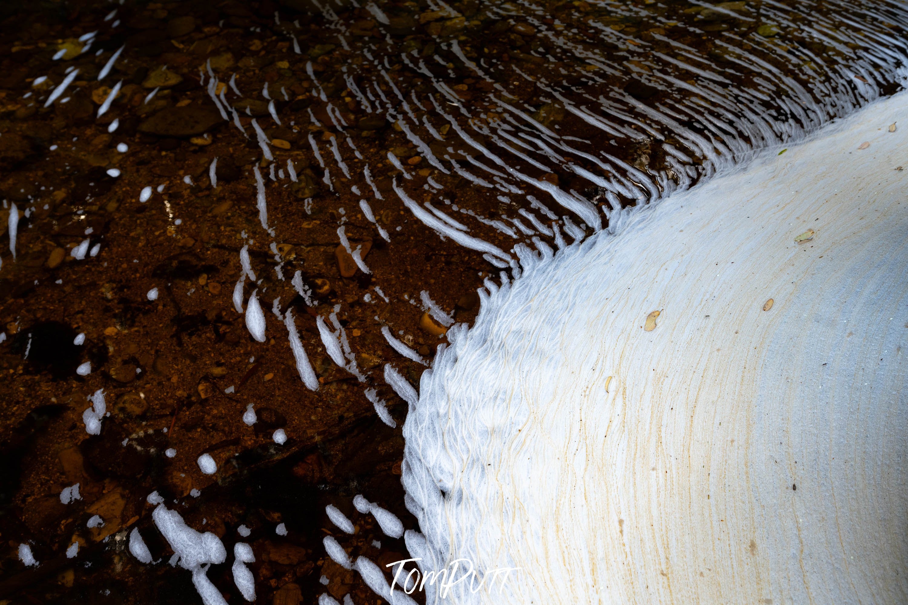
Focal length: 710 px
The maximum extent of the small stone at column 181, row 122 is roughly 11.5 centimetres.
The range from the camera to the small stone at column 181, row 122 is 99.0 centimetres.
